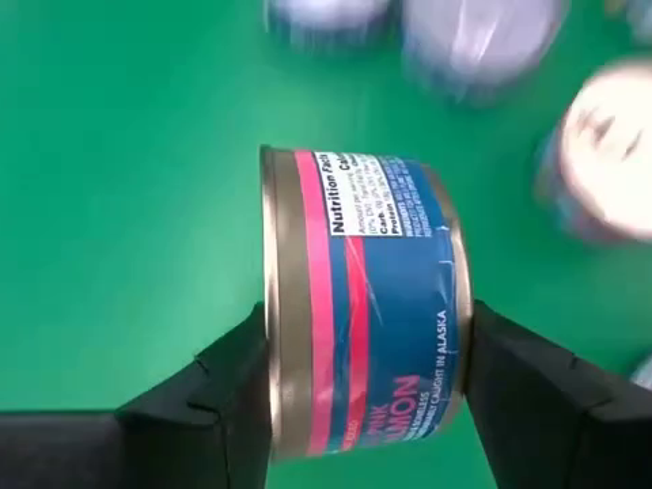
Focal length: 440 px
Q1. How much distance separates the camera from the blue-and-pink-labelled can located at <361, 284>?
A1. 0.09 metres

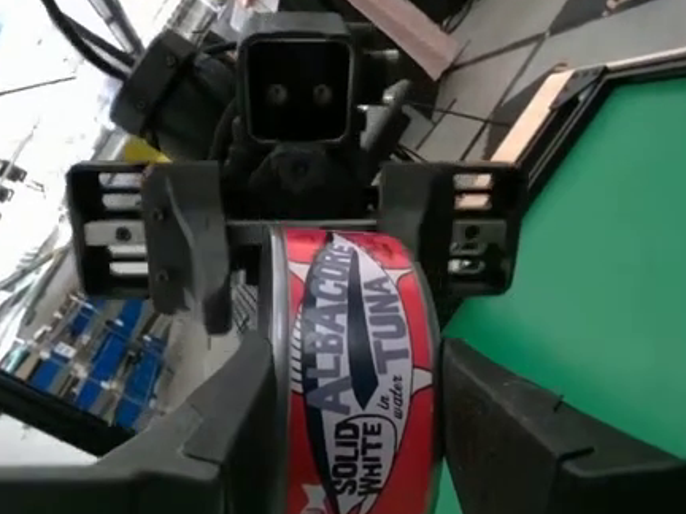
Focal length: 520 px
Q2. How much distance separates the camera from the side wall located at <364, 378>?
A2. 0.09 metres

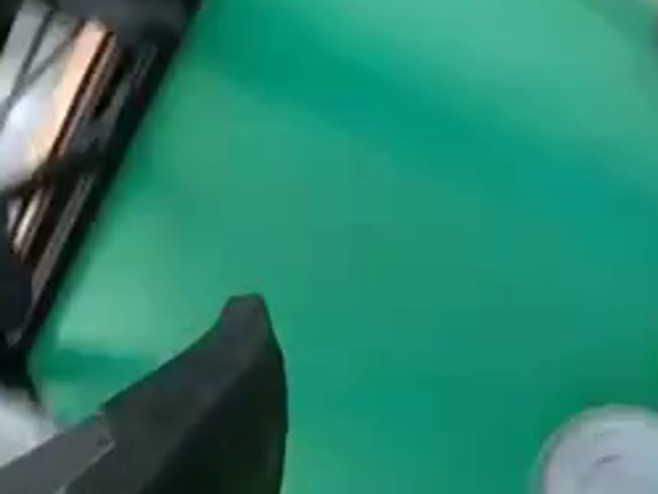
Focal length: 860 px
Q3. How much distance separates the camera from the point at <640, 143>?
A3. 0.43 metres

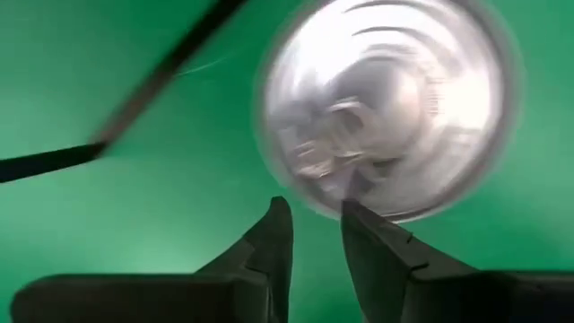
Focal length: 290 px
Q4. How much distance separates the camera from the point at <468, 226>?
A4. 0.13 metres

